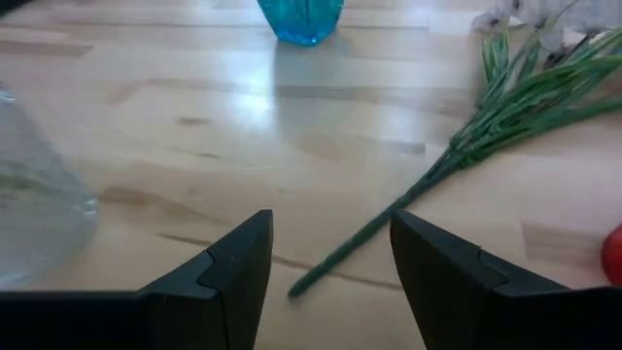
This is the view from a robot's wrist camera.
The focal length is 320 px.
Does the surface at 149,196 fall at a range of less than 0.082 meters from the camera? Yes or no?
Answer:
no
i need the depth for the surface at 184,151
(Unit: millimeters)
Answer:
The depth is 202 millimeters.
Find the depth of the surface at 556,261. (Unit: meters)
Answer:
Looks like 0.13 meters.
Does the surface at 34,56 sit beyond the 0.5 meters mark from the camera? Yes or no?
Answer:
no
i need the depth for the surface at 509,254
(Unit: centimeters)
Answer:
Looks like 14 centimeters.
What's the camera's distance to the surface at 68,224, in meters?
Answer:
Somewhere near 0.16 meters.
